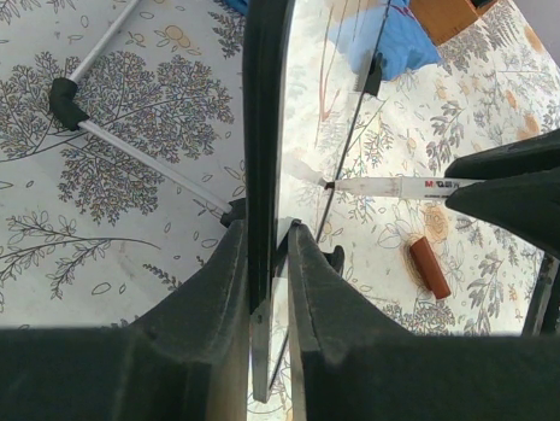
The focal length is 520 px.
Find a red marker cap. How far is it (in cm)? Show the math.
Location: (429, 267)
Endpoints: (415, 241), (443, 299)
Size in the image = √((443 − 415)² + (299 − 241)²) = 64 px
Physical size ≈ 4.2 cm
Distance from the camera = focal length × physical size ÷ size in the image = 520 × 4.2 ÷ 64 = 34.1 cm
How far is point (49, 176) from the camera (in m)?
0.224
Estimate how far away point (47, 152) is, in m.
0.228
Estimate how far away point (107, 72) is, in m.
0.263
